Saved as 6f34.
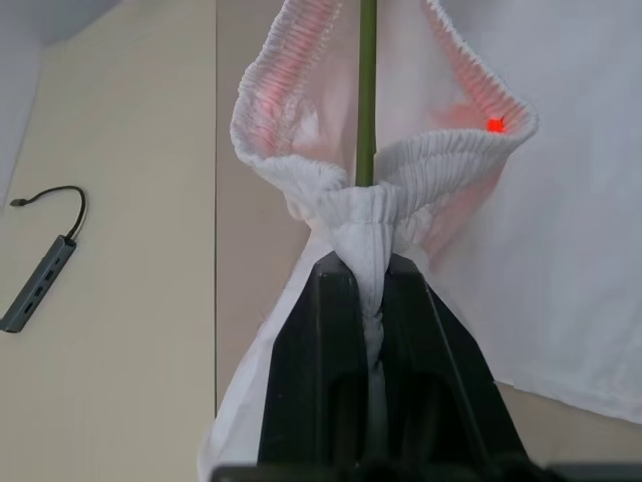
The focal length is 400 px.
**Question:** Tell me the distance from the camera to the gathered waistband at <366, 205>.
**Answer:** 7.6 cm

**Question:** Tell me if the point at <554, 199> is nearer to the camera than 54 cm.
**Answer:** yes

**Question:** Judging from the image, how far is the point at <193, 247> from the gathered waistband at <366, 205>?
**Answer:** 29.5 cm

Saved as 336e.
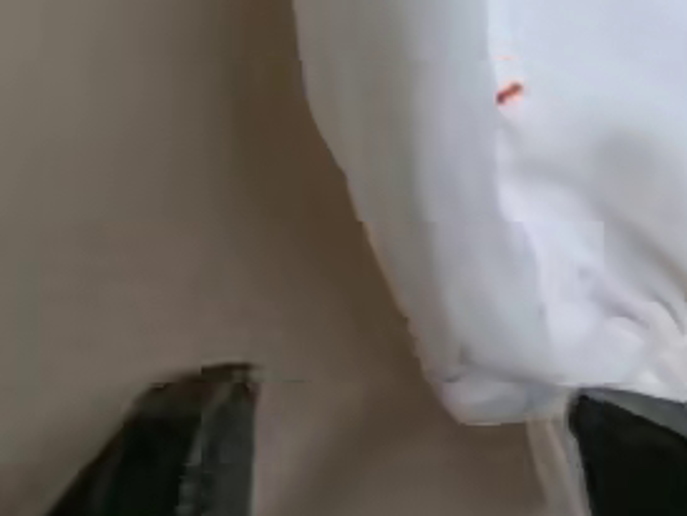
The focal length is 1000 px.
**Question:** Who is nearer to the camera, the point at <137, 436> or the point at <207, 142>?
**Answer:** the point at <137, 436>

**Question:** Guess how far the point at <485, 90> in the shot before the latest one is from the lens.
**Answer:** 11.2 cm

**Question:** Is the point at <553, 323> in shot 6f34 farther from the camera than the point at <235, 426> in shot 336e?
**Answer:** yes

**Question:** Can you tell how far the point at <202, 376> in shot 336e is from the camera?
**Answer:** 10.3 cm

